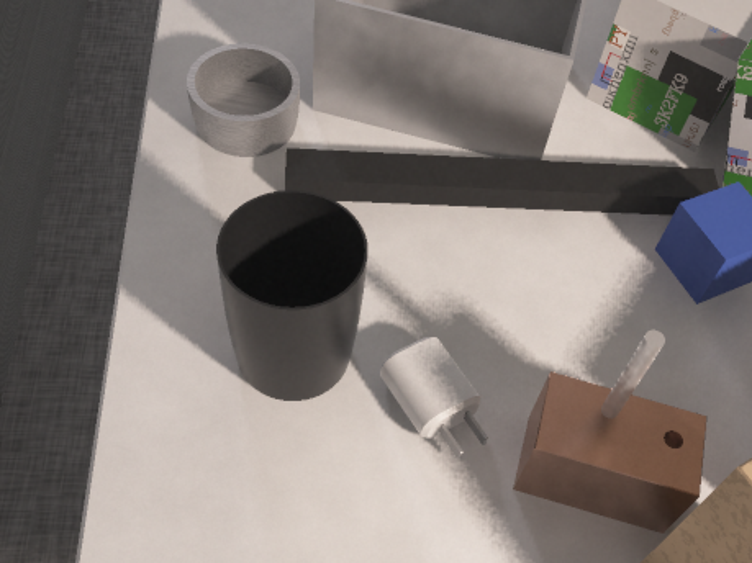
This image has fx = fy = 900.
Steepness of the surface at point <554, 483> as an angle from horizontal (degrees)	90
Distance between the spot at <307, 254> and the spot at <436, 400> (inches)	3
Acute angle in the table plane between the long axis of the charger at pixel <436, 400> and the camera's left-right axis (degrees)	59
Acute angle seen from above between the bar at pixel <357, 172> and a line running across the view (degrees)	1
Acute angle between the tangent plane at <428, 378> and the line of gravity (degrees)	90
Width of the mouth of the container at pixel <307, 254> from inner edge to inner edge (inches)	2
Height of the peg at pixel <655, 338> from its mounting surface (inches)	2
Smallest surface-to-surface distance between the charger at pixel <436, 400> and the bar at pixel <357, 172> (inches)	3
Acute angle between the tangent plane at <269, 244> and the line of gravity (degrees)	1
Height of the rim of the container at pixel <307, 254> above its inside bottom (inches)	3
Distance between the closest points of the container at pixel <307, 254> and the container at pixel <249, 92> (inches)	3
